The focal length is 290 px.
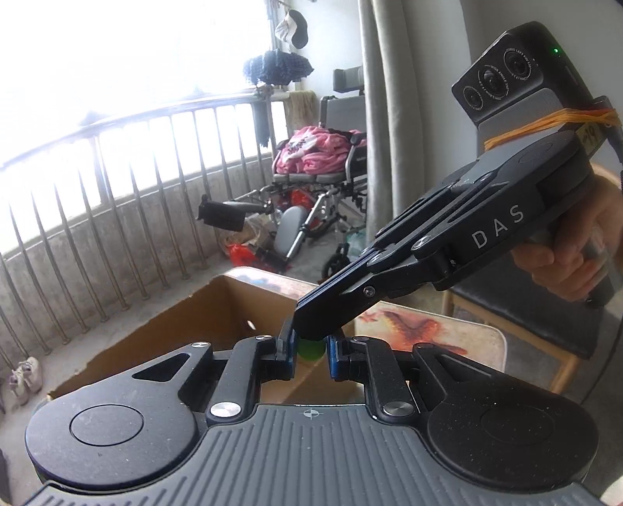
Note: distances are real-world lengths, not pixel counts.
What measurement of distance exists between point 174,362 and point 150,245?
1.629 metres

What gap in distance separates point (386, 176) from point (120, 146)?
132.9 centimetres

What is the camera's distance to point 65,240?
1.067 metres

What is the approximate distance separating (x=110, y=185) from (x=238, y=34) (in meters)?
1.314

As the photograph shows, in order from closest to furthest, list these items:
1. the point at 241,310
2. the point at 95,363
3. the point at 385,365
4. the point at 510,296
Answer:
the point at 385,365, the point at 95,363, the point at 241,310, the point at 510,296

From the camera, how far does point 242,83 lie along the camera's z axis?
1.651m

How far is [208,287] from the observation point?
1.191 ft

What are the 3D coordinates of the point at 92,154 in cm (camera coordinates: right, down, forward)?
(-113.4, -51.1, 108.4)

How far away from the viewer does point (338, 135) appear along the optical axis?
1.249 metres

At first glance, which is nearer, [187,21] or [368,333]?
[368,333]

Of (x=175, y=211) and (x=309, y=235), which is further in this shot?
(x=175, y=211)

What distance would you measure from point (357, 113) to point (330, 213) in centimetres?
68.9

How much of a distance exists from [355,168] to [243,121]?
3.020 ft

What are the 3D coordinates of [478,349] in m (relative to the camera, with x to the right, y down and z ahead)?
(0.216, 0.126, 0.333)

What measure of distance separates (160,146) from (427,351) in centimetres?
168.3

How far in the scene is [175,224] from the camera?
60.63 inches

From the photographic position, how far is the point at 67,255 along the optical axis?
1087mm

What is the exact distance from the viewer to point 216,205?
3.685 feet

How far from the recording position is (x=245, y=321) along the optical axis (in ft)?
1.319

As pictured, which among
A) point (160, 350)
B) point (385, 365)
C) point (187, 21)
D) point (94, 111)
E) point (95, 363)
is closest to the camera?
point (385, 365)

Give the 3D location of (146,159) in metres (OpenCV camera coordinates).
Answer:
(-0.920, -0.523, 1.326)

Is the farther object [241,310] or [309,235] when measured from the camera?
[309,235]

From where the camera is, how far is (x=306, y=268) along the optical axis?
1528 mm
